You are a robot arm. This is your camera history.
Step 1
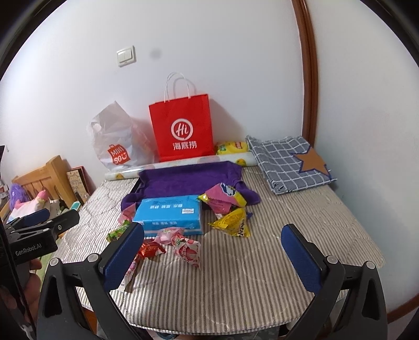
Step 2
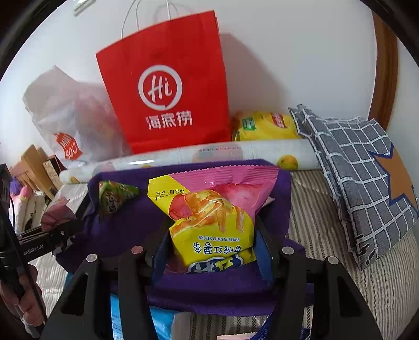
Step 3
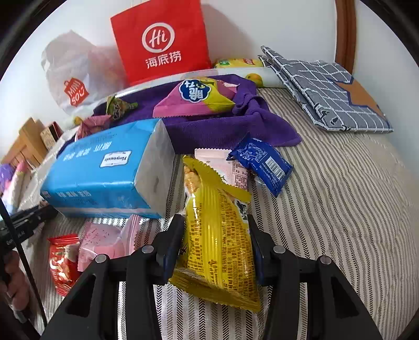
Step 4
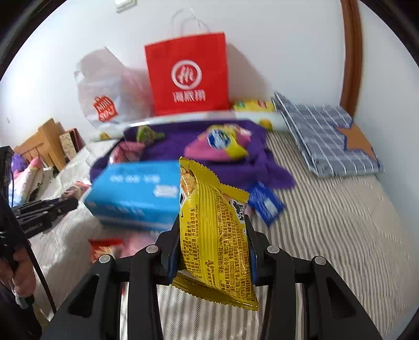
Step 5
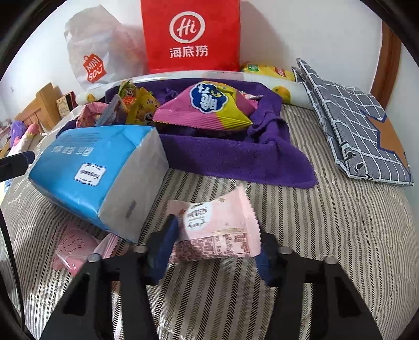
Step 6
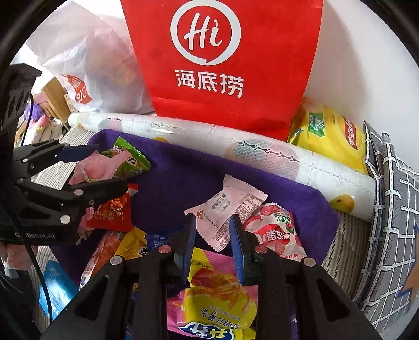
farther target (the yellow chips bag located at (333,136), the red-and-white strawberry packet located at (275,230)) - The yellow chips bag
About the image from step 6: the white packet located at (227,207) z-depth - 157 mm
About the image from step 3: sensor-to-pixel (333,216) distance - 115 mm
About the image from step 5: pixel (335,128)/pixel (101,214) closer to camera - Pixel (101,214)
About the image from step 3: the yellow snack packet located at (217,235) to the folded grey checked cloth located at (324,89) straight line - 354 mm
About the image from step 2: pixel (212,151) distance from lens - 263 mm
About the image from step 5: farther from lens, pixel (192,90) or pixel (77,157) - Pixel (192,90)
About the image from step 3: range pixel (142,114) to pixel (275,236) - 303 mm
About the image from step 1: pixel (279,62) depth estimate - 527 mm
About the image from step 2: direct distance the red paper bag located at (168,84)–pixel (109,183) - 190 mm
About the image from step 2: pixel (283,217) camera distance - 173 mm
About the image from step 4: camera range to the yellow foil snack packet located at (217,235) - 85 mm
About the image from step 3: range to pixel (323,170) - 150 mm
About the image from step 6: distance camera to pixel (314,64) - 167 mm
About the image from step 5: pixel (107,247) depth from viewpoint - 98 mm
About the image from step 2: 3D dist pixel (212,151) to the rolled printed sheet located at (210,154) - 7 mm
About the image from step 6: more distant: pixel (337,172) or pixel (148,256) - Pixel (337,172)
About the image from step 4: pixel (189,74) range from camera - 373 mm
